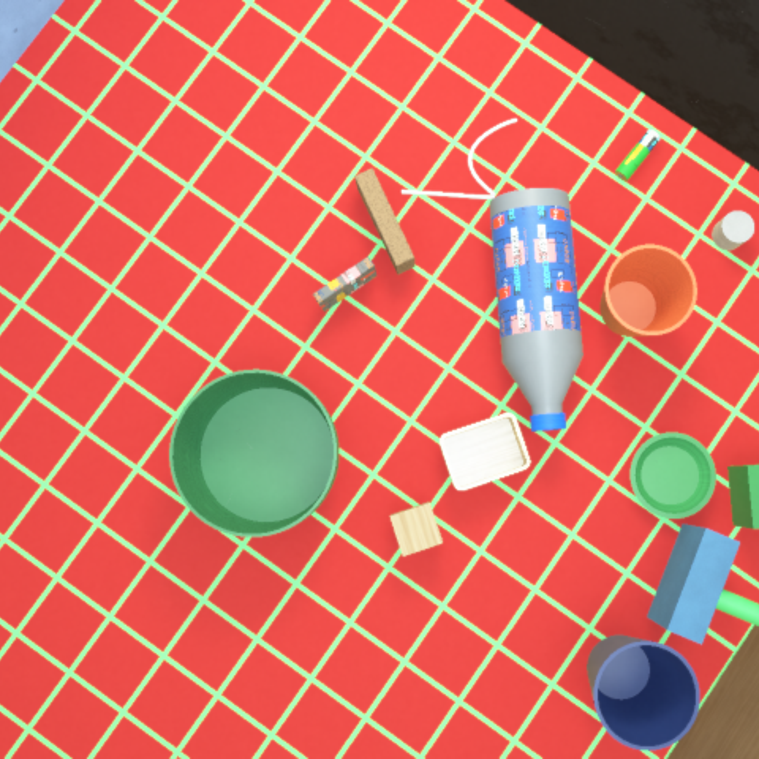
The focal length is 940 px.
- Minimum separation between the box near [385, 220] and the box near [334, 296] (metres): 0.017
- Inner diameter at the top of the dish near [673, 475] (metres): 0.066
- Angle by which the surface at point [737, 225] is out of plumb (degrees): 90
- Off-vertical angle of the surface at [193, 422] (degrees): 5
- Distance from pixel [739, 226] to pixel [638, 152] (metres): 0.112
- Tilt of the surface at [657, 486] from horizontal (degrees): 1
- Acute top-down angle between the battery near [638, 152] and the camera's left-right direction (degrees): 51
